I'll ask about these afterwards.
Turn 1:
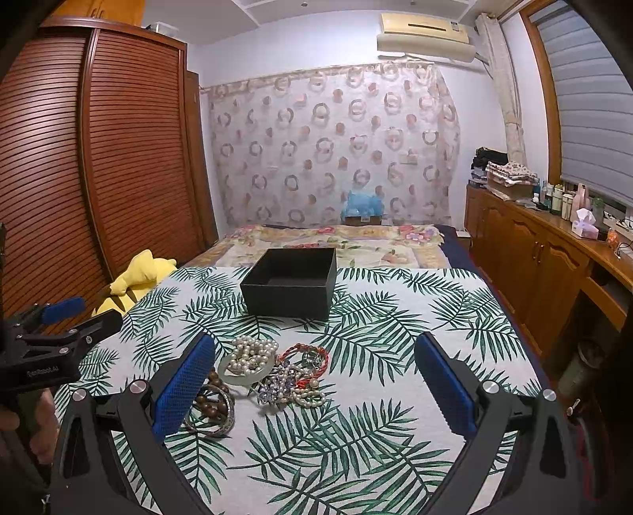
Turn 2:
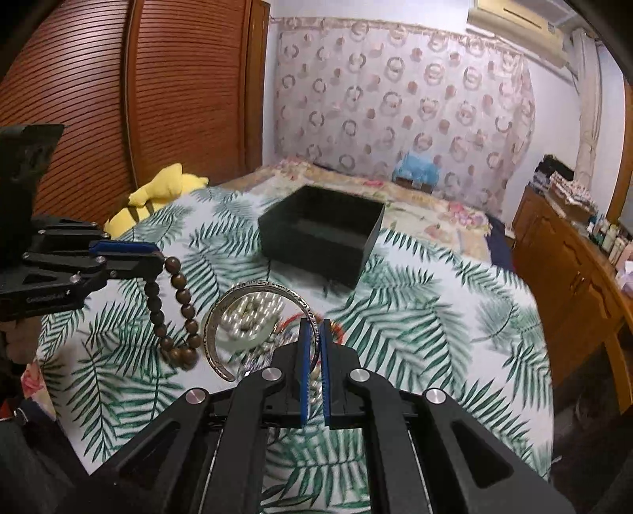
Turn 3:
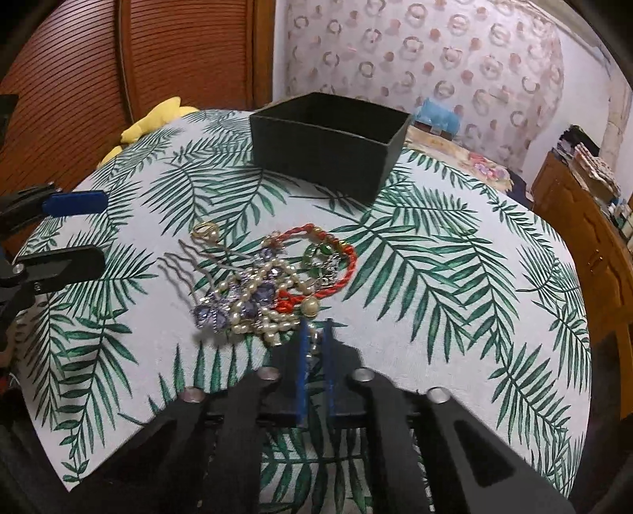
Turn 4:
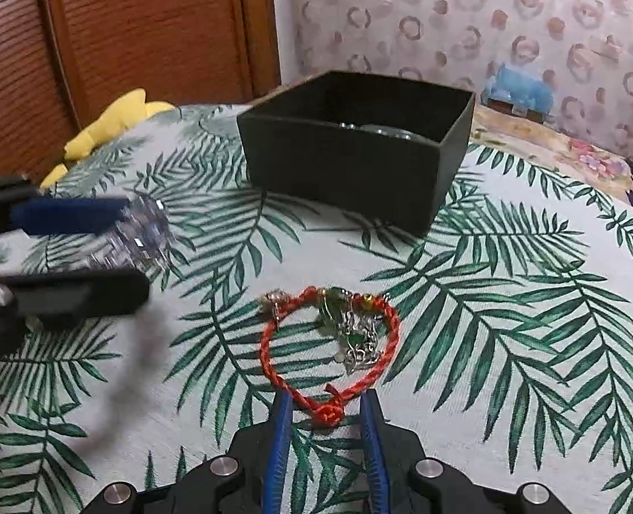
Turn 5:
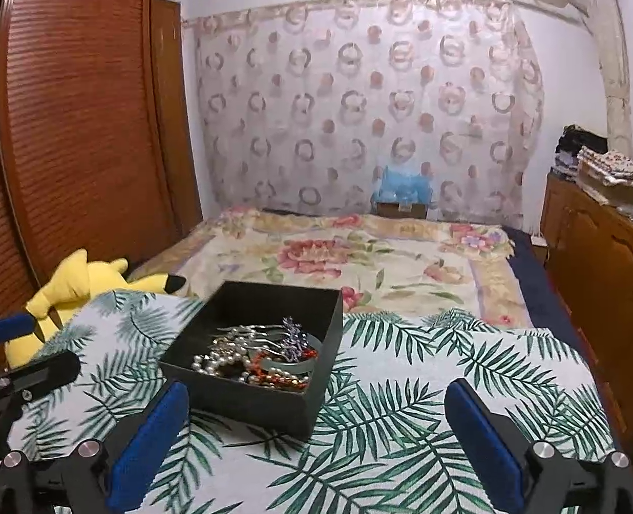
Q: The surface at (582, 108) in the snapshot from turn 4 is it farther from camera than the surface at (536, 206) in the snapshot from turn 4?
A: Yes.
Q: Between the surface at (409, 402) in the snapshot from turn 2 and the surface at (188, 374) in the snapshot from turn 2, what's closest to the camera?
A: The surface at (409, 402) in the snapshot from turn 2.
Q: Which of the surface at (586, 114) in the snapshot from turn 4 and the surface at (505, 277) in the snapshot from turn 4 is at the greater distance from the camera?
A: The surface at (586, 114) in the snapshot from turn 4.
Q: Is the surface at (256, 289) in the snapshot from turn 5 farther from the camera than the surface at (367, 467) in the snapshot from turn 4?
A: Yes.
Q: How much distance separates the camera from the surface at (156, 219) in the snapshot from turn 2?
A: About 0.38 m.
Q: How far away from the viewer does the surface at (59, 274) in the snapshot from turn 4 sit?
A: About 0.09 m.
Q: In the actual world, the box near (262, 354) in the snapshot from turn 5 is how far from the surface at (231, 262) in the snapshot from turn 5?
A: About 0.92 m.
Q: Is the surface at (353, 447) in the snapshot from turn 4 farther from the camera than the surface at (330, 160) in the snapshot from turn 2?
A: No.
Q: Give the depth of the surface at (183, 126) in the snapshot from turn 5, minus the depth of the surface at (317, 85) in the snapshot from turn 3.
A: 0.27 m.
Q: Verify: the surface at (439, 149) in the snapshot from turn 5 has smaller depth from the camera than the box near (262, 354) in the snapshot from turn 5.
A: No.
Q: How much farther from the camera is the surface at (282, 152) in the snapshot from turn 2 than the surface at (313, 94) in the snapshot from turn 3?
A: 1.99 m.
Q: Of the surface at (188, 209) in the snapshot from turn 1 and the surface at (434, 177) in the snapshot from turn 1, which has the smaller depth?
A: The surface at (188, 209) in the snapshot from turn 1.
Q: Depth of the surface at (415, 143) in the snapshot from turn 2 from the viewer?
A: About 1.71 m.
